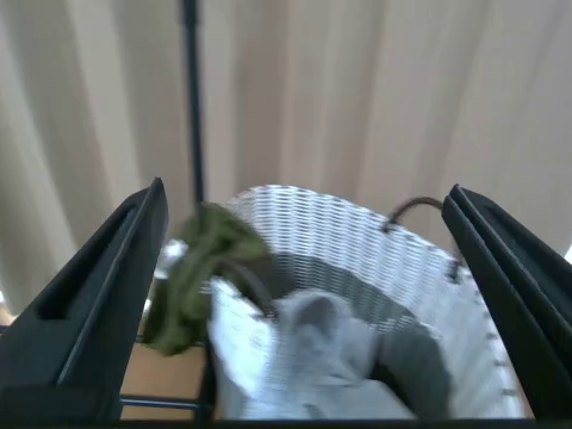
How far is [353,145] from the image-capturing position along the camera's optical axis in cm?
72.4

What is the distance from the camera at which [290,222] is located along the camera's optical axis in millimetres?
707

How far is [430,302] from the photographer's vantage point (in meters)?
0.603

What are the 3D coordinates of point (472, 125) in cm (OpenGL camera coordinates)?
(34.8, 16.6, -72.2)

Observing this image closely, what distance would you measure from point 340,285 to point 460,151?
1.146 ft

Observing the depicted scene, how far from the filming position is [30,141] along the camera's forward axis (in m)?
0.675

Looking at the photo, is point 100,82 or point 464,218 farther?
point 100,82

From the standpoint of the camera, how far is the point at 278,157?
73.2 cm

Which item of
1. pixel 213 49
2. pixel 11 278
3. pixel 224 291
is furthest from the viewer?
pixel 11 278

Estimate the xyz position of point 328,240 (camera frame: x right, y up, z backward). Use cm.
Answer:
(7.8, -4.7, -71.1)

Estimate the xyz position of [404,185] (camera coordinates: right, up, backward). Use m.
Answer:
(0.240, 0.059, -0.783)

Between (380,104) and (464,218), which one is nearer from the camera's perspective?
(464,218)

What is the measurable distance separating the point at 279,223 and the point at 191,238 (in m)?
0.266

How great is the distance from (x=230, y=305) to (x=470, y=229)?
300 millimetres

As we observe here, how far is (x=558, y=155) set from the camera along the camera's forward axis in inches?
31.12

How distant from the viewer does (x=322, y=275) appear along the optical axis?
76.2 cm

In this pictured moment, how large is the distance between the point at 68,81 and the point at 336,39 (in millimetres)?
442

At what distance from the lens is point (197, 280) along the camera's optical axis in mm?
442

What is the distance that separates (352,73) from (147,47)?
1.099 ft

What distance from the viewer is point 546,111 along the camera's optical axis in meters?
0.725

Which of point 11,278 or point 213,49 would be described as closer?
point 213,49

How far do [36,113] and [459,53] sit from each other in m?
0.726

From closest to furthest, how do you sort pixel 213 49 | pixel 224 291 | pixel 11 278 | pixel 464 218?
pixel 464 218 → pixel 224 291 → pixel 213 49 → pixel 11 278
